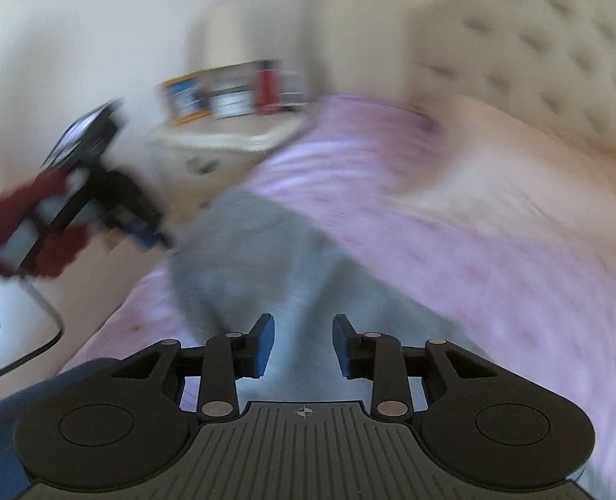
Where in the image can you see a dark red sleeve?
(48,243)

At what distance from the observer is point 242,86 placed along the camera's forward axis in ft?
2.38

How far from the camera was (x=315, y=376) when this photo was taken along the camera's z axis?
0.672ft

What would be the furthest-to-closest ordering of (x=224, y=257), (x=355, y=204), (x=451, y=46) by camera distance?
(x=451, y=46)
(x=355, y=204)
(x=224, y=257)

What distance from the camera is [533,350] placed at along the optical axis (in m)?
0.21

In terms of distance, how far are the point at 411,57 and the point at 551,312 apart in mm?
665

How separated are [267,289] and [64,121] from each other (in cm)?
79.8

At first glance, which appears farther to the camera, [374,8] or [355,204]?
[374,8]

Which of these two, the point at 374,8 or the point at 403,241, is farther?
the point at 374,8

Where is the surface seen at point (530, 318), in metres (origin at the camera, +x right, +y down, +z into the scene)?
(0.226, 0.069, 0.233)

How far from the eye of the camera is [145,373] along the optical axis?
71mm

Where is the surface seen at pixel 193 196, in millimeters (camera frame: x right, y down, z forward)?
(-382, -179, 932)

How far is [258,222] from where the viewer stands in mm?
338

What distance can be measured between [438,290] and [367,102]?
59.5 centimetres

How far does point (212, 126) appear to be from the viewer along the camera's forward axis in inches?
27.96

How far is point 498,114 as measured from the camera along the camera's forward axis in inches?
15.29

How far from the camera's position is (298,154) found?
52.7 centimetres

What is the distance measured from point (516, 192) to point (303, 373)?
38.9 cm
